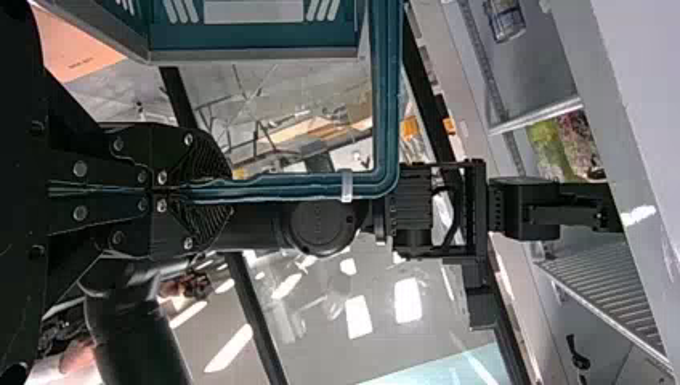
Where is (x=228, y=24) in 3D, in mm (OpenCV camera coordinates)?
(-106, -158, 328)

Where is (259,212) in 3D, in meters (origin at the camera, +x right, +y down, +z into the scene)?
(-0.082, 0.022, 0.351)

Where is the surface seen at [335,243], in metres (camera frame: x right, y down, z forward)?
(-0.004, 0.051, 0.338)

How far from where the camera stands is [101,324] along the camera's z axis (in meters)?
0.354

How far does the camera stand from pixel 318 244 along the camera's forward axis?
1.109 feet

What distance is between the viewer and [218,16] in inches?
12.90

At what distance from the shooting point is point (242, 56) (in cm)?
33.2

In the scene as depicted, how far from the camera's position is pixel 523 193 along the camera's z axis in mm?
319

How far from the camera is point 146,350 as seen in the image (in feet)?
1.168

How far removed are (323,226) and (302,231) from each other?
0.82 inches

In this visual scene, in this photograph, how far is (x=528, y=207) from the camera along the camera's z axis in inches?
12.50

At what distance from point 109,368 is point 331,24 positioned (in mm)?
409

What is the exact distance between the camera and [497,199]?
1.096 feet

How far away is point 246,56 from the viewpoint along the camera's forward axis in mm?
333
